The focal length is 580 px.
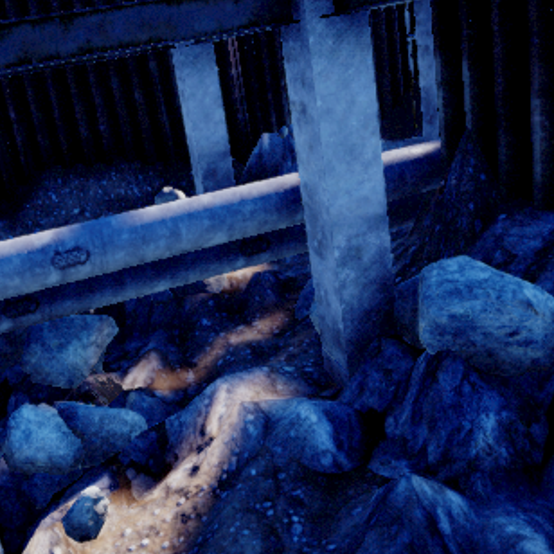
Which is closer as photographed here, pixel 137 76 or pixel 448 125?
pixel 448 125

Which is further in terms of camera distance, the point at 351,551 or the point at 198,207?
the point at 198,207

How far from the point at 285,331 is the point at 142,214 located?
2748 mm

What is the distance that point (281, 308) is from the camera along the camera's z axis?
9.00m

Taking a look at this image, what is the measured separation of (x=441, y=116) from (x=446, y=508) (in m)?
4.98

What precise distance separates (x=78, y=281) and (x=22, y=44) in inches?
148

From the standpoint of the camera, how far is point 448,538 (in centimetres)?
393

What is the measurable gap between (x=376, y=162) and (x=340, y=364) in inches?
84.5

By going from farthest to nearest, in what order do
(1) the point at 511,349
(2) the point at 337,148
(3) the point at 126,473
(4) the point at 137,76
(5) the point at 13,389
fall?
(4) the point at 137,76
(5) the point at 13,389
(3) the point at 126,473
(2) the point at 337,148
(1) the point at 511,349

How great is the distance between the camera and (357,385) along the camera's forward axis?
5983 millimetres

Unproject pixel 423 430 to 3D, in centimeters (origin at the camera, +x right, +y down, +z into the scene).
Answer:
(112, 117, 497)

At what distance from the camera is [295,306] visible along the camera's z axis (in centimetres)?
870

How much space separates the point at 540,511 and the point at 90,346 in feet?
18.7

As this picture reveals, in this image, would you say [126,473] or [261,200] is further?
[261,200]

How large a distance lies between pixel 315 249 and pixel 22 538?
422 cm

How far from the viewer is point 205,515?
206 inches

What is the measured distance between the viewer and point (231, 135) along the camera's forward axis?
14.9 m

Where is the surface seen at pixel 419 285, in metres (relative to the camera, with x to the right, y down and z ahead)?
(1.23, 0.03, 5.32)

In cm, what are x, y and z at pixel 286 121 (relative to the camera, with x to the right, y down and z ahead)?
(30, -542, 1939)

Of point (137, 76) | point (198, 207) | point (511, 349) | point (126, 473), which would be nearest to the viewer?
point (511, 349)

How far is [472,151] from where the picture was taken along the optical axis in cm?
687

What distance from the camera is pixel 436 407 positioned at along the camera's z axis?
4891 millimetres

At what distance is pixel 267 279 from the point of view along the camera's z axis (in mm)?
9295
